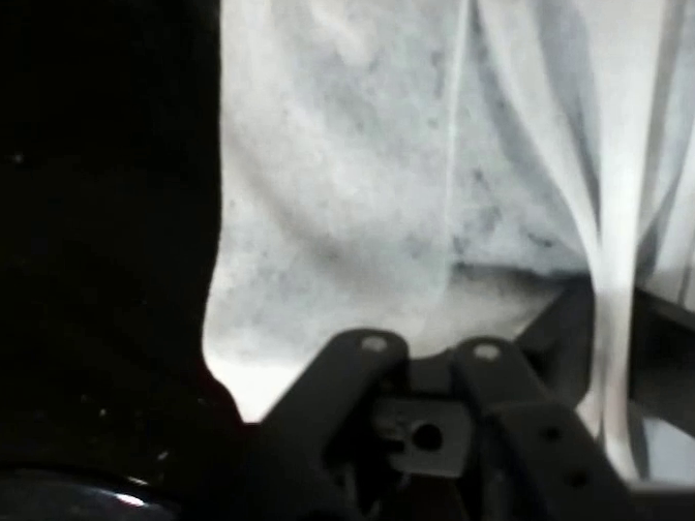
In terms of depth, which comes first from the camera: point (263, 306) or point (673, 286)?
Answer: point (673, 286)
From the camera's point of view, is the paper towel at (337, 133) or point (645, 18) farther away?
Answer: the paper towel at (337, 133)
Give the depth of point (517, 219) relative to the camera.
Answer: approximately 0.156 m
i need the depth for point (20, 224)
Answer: approximately 0.190 m
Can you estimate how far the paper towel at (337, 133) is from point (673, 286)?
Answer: approximately 0.078 m
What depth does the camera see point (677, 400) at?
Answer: approximately 0.136 m
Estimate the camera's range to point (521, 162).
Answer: approximately 0.152 m
